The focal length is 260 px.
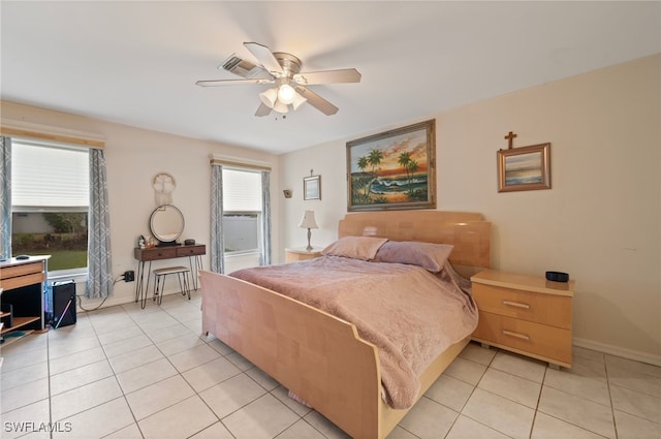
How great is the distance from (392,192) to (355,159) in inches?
33.3

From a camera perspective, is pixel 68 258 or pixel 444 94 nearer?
pixel 444 94

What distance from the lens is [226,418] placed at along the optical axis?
5.05ft

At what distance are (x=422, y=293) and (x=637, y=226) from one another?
6.00 feet

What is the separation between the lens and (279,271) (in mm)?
2529

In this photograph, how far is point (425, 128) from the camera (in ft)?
10.7

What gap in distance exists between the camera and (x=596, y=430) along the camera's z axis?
1.43 m

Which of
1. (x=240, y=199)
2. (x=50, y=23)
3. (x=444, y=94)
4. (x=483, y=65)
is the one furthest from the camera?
(x=240, y=199)

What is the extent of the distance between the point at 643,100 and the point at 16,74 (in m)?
5.33

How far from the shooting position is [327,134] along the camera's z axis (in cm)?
403

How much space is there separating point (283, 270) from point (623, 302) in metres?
2.97

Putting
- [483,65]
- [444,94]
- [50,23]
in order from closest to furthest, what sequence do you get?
1. [50,23]
2. [483,65]
3. [444,94]

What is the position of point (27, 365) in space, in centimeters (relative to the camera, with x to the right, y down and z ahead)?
(-246, 118, 208)

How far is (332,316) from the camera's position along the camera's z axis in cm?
138

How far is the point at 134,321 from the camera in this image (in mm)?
2947

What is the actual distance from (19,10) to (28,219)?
2567mm

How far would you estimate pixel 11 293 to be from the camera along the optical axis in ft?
8.82

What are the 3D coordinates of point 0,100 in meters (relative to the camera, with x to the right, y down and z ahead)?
(-3.59, -1.29, 2.78)

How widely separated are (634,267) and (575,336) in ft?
2.53

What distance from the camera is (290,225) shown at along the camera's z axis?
517 cm

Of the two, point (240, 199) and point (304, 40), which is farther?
point (240, 199)

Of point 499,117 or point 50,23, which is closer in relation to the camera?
point 50,23

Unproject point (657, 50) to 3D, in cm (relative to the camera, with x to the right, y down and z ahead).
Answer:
(251, -130, 197)
